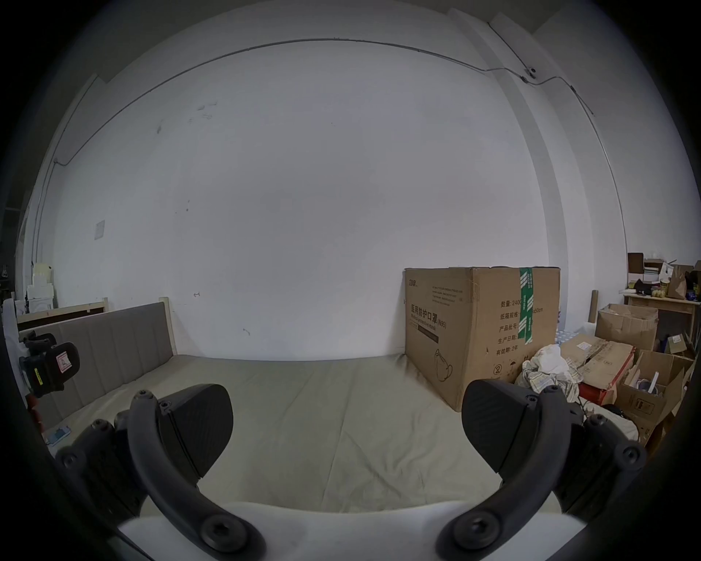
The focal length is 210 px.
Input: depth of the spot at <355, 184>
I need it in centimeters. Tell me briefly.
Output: Along the camera's viewing axis, the spot at <355, 184> is 111.4 centimeters out.
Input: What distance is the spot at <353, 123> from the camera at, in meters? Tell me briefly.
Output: The distance between the lens and the spot at <353, 123> is 1.092 meters.
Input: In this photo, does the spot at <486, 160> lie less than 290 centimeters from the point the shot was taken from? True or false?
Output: True.
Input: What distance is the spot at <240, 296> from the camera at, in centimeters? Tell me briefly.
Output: The range from the camera to the spot at <240, 296> is 108.5 centimeters.
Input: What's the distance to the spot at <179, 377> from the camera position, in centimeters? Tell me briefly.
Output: From the viewpoint of this photo, the spot at <179, 377> is 73.4 centimeters away.
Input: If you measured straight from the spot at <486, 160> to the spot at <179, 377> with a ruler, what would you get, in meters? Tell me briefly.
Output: Taking depth into account, the spot at <486, 160> and the spot at <179, 377> are 2.386 meters apart.
